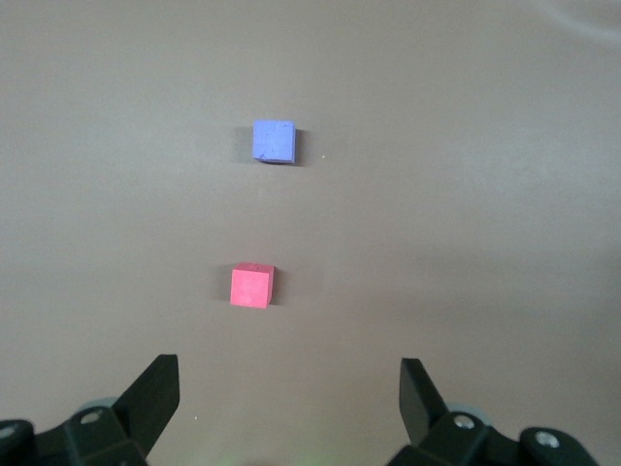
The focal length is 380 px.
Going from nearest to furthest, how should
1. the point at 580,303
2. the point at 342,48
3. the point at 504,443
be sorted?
the point at 504,443 → the point at 342,48 → the point at 580,303

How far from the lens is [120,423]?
0.109 m

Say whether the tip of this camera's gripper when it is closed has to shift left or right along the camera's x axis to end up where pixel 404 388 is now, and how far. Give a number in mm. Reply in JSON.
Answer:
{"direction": "right", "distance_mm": 45}

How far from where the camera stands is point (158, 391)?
0.131 meters

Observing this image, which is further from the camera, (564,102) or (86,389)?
(86,389)

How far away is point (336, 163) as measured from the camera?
0.637 meters

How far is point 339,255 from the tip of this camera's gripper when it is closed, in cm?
49.4

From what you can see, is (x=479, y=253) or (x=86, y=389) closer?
(x=479, y=253)

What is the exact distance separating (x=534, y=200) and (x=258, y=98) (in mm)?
497

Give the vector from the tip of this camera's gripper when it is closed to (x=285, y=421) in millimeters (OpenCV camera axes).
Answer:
(-41, 279, 527)

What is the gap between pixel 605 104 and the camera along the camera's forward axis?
61.6 centimetres

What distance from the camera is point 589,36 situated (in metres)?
0.604

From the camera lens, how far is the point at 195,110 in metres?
0.631

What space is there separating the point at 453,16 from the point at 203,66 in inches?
16.46

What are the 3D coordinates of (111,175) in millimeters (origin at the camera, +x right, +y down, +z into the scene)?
(-350, -107, 647)

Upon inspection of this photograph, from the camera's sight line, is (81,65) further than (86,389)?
No

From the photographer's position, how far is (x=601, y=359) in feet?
2.181

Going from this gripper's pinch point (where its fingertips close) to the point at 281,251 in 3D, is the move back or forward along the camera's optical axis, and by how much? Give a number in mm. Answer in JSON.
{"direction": "forward", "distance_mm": 492}

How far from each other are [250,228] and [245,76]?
255 millimetres

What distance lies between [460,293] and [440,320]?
0.060 meters

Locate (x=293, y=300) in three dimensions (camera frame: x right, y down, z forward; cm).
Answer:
(-3.5, 11.2, 66.5)

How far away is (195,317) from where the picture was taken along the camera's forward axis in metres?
0.673

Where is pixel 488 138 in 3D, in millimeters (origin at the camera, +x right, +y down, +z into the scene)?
(293, -165, 626)

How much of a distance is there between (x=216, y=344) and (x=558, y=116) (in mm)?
705

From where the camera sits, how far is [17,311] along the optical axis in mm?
679

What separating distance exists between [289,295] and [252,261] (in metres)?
0.088

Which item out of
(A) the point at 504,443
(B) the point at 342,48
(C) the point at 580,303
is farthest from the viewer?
(C) the point at 580,303
